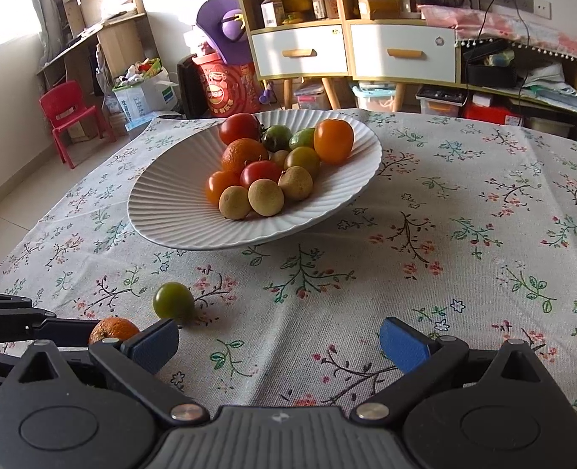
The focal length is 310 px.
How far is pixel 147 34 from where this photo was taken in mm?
1118

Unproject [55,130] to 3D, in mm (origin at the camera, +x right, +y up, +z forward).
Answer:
(-1038, 484, 1069)

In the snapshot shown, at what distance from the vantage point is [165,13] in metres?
1.019

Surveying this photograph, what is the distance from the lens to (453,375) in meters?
0.070

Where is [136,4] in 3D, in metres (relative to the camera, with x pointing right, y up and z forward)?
(-0.662, 1.038, 0.996)

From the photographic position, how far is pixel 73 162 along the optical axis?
121.2cm

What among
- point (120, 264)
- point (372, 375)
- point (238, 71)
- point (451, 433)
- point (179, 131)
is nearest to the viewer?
point (451, 433)

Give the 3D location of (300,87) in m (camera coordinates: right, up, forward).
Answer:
(0.040, 0.460, 0.910)

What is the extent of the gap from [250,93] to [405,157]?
922mm

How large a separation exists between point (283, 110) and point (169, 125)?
0.211 m

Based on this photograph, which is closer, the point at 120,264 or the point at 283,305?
the point at 283,305

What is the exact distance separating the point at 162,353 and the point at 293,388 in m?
0.051

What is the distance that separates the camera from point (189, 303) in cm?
14.1

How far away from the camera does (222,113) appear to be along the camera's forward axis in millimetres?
1050

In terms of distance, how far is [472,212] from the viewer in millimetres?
166

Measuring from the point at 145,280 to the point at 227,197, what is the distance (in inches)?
2.76

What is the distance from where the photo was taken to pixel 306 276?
15.2cm

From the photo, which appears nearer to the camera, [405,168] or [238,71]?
[405,168]

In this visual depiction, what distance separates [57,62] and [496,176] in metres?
1.955

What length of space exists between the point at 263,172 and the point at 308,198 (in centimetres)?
3.2

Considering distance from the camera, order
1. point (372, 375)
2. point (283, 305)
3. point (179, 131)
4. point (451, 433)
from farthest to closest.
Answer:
point (179, 131), point (283, 305), point (372, 375), point (451, 433)

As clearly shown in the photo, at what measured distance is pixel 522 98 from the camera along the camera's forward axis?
0.605 meters
